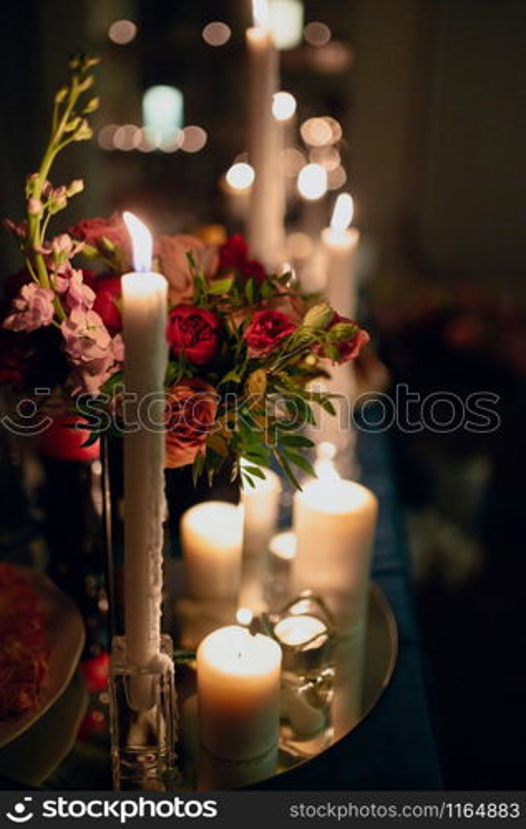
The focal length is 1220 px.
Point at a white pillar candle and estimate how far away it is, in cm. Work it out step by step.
Pixel: (143, 446)
Edge pixels: (143, 227), (143, 665)
Size in the image = 665 − 227 = 438 px
Actual size ≈ 23.5 cm
Distance from the camera = focal length × actual size / size in the image = 1220 × 23.5 / 438 = 65.5 cm
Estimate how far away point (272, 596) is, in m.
0.876
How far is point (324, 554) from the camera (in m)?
0.844
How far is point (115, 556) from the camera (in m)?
0.744
